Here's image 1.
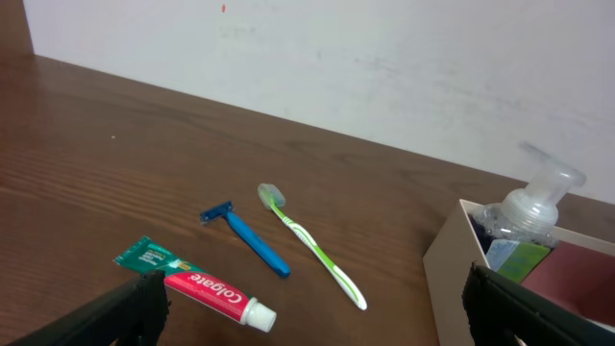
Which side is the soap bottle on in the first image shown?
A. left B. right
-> B
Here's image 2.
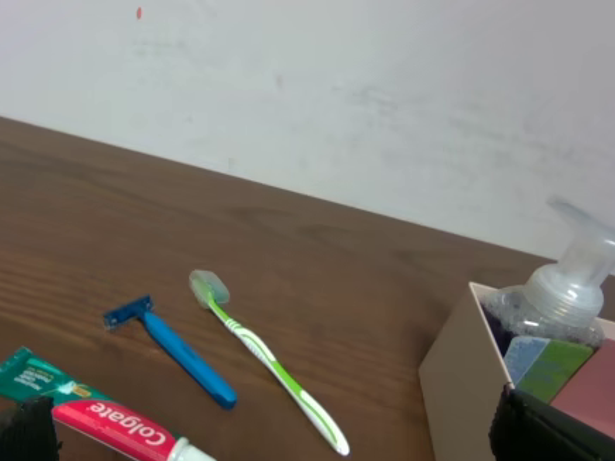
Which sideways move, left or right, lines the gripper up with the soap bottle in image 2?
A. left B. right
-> B
